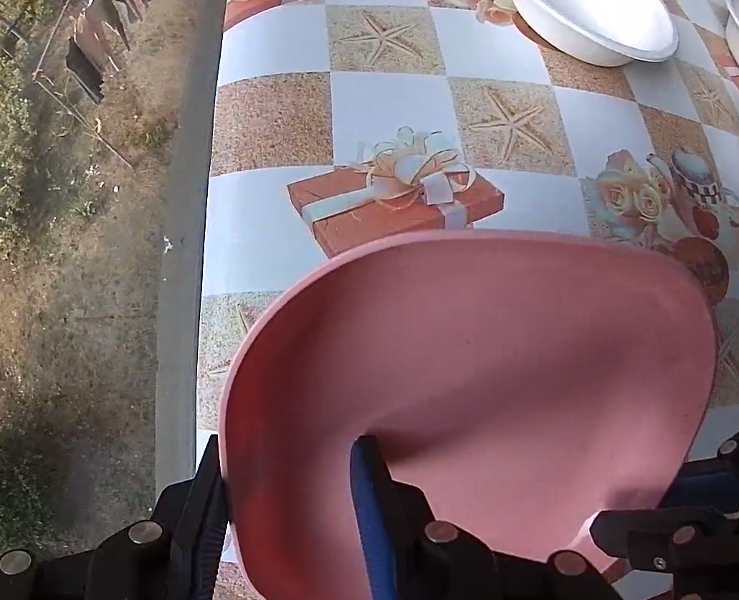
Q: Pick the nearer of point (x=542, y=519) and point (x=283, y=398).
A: point (x=283, y=398)
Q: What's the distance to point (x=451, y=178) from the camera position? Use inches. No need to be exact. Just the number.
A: 8
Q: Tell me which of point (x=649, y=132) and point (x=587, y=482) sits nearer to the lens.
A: point (x=587, y=482)
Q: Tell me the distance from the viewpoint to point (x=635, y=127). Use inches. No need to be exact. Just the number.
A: 9
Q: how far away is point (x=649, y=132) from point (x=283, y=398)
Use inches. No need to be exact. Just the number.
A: 10
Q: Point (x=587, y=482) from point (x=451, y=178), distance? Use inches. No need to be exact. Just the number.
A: 6
